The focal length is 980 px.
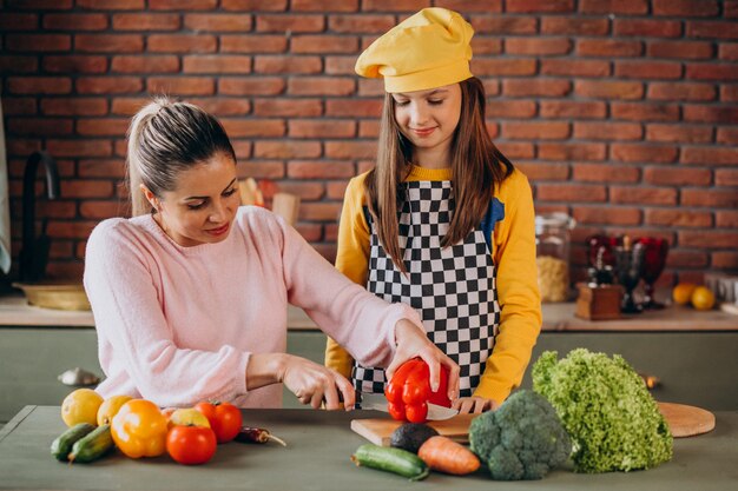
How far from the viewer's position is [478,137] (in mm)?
2344

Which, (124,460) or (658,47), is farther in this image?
(658,47)

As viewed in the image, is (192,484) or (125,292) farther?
(125,292)

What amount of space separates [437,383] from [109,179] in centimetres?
231

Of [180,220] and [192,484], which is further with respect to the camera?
[180,220]

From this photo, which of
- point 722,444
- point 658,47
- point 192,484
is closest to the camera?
point 192,484

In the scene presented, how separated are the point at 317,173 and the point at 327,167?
43 mm

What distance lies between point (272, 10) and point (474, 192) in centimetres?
168

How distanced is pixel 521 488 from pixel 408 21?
4.07ft

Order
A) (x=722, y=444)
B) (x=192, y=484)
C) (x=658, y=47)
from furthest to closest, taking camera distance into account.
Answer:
(x=658, y=47), (x=722, y=444), (x=192, y=484)

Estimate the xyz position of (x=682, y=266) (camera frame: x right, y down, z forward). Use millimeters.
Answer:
(1201, 81, 3770)

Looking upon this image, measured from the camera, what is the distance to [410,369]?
5.98 ft

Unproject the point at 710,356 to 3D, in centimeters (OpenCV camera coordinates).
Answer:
(112, 36, 323)

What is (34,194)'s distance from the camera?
365 centimetres

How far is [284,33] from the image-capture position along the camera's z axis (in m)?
3.71

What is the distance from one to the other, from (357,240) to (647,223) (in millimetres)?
1723

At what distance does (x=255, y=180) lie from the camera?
3.74 meters

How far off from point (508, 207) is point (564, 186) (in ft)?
4.75

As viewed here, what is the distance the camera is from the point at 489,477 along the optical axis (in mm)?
1560

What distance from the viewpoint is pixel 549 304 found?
137 inches

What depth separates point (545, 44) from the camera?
3.68 m

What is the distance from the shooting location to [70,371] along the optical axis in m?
3.19

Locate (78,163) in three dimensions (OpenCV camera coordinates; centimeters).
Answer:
(-111, -32, 376)
